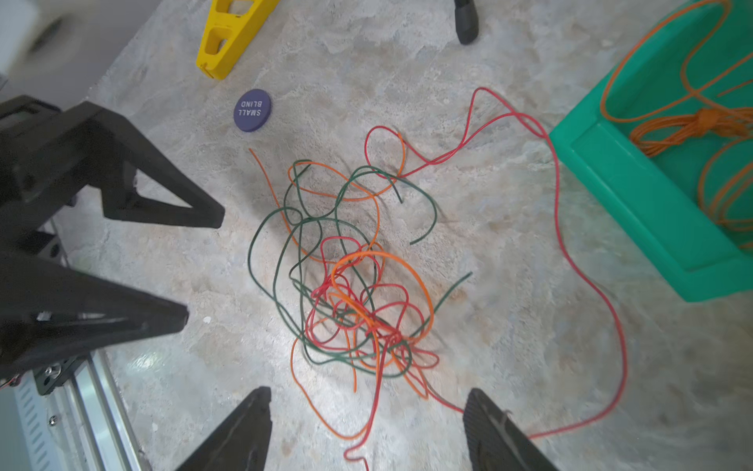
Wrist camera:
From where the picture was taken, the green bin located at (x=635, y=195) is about 6.1 inches away.
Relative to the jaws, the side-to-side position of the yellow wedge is 7.0 inches to the left.
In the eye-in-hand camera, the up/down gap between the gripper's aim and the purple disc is 3.4 inches up.
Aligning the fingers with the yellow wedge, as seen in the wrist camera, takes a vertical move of 6.5 inches up.
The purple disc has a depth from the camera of 12.0 inches.
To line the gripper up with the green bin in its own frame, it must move 1.8 inches up.
